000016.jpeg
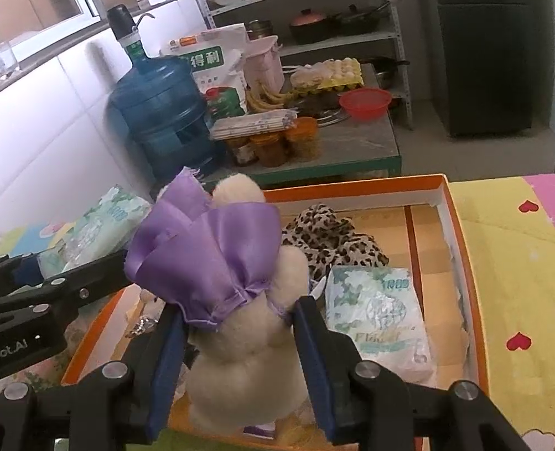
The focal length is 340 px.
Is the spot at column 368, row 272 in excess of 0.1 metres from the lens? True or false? True.
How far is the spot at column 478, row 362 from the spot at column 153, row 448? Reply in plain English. Close to 0.226 metres.
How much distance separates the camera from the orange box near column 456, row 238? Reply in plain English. It's roughly 0.241 metres from the lens.
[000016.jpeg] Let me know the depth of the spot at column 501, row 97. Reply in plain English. It's 1.457 metres away.
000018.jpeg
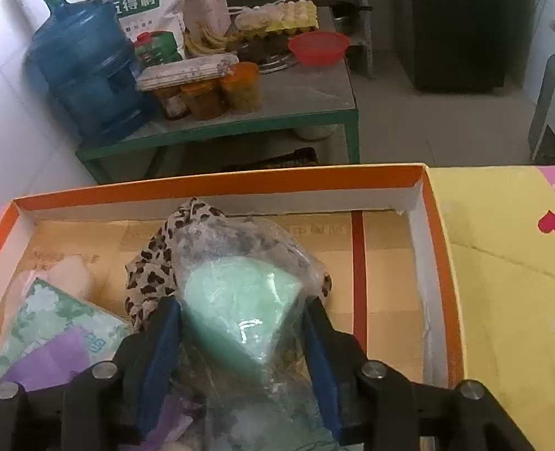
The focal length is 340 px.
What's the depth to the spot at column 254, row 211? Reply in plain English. That's 0.194 metres.
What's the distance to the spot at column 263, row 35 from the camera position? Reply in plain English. Depth: 1.034 metres.
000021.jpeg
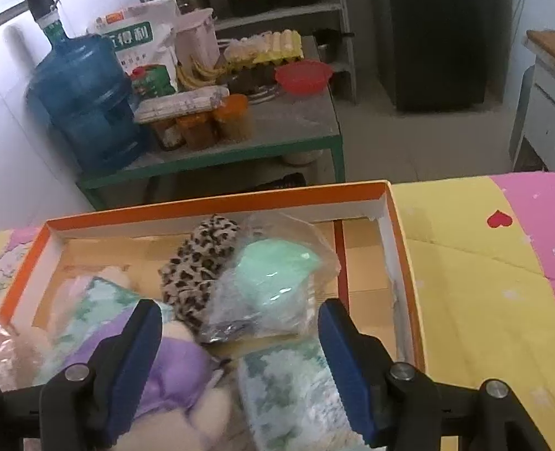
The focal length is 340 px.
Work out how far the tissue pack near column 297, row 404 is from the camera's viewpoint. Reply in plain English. Roughly 0.127 metres from the viewpoint.
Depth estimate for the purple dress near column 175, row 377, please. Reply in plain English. It's 0.122 metres away.
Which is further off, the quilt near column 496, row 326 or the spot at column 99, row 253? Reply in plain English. It would be the spot at column 99, row 253.
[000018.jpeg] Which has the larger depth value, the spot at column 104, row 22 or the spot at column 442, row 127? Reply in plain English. It would be the spot at column 442, row 127.
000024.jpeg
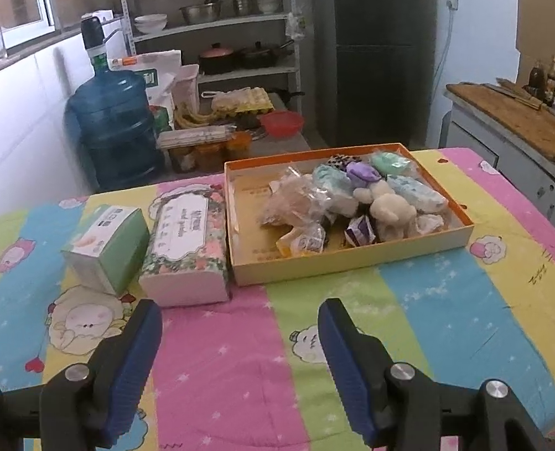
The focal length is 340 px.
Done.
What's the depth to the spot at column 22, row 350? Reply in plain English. I'd say 0.292 metres.
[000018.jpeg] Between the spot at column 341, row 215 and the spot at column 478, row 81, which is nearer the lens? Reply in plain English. It's the spot at column 341, row 215.
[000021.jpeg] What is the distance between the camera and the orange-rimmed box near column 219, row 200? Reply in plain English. Roughly 0.241 metres.
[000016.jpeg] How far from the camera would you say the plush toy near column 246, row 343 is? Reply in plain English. Roughly 0.114 metres from the viewpoint.
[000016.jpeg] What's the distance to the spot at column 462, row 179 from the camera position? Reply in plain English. The camera is 1.459 metres from the spot at column 462, row 179.
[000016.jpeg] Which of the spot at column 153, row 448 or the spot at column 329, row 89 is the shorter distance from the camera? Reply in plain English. Closer: the spot at column 153, row 448
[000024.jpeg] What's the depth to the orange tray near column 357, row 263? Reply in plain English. That's 0.373 metres.
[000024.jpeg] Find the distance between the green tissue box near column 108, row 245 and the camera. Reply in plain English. 0.333 metres or so.
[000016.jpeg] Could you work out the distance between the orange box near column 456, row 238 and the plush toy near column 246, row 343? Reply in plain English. Just about 0.200 metres.
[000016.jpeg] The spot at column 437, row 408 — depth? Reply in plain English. Roughly 0.068 metres.
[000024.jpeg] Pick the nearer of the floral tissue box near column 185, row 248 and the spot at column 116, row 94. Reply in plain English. The floral tissue box near column 185, row 248, by the look of it.
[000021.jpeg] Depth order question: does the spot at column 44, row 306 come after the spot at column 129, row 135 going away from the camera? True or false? False.
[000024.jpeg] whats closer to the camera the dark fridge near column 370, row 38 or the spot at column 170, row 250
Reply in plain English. The spot at column 170, row 250 is in front.
